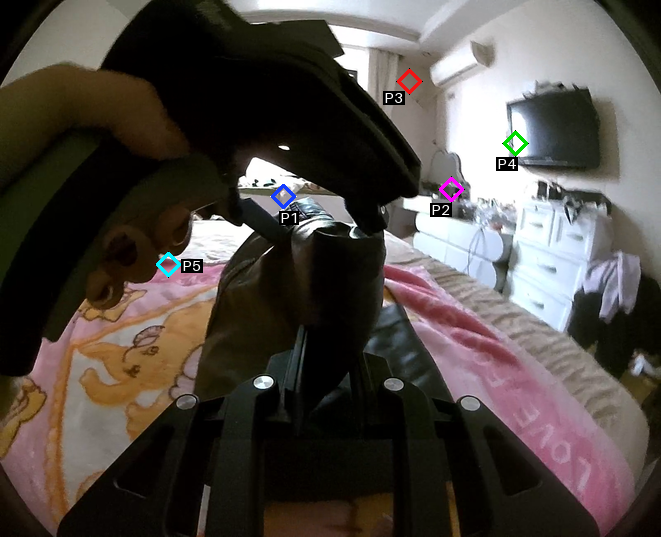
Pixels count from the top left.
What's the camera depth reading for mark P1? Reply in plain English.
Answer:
About 2.68 m from the camera.
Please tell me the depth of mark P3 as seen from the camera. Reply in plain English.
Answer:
That's 2.35 m.
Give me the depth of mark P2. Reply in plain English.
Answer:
About 2.13 m from the camera.
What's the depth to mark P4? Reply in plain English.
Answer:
1.25 m.
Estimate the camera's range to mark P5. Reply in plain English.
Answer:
The depth is 0.65 m.
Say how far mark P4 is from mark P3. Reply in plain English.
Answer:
It comes to 1.84 m.
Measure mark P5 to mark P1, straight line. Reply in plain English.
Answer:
Roughly 2.19 m in a straight line.
